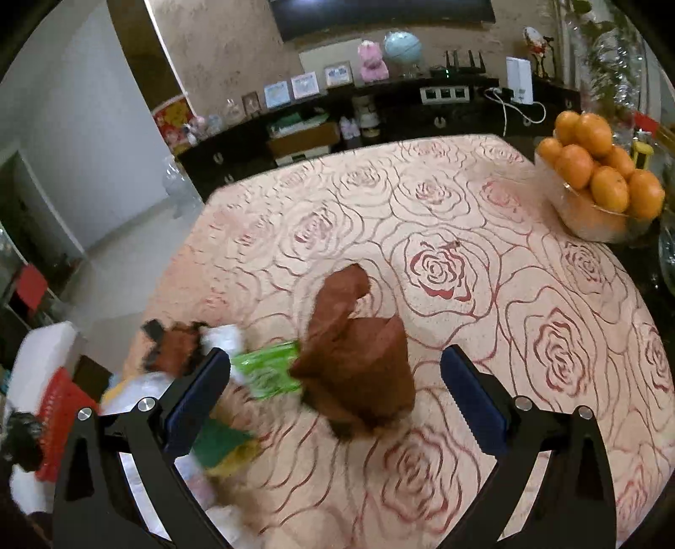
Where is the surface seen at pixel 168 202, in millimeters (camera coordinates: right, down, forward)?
(-1450, -660, 1869)

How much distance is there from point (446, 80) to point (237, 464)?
4.393 feet

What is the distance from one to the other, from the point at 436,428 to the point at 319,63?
65.58 inches

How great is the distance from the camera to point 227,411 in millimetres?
192

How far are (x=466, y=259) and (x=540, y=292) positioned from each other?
0.274 feet

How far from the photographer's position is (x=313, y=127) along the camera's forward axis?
1.122 m

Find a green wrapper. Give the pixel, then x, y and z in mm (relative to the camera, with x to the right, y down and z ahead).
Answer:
[270, 372], at (-51, 74, 191)

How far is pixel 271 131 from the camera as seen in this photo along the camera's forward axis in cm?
115.7

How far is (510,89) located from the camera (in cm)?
77.2

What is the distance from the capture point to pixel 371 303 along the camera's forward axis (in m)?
0.231

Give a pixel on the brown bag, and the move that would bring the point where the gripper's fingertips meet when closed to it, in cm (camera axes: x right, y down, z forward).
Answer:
(359, 372), offset (1.1, 1.2, -0.2)

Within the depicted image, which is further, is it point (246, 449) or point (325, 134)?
point (325, 134)

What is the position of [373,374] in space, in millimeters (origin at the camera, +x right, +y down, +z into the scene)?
(20, 50, 129)

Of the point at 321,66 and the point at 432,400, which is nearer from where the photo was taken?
the point at 432,400

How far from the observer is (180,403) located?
66 millimetres

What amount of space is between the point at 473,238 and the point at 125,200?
2.787 metres

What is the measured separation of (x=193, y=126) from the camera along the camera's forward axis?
1.114 meters

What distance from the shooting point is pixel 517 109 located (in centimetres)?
79.4

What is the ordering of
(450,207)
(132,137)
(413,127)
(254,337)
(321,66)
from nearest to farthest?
(254,337) < (450,207) < (413,127) < (321,66) < (132,137)
